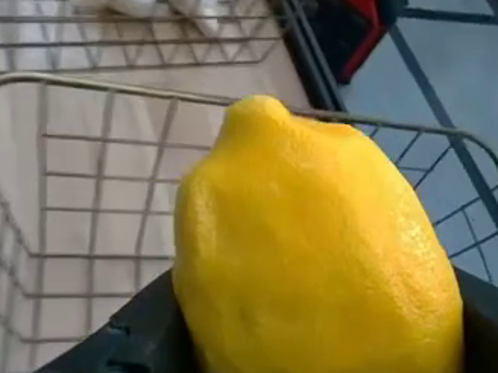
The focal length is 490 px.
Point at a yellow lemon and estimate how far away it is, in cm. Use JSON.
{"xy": [312, 294], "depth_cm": 7.5}
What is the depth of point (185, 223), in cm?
8.4
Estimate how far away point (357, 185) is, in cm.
7.9
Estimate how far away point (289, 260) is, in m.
0.08
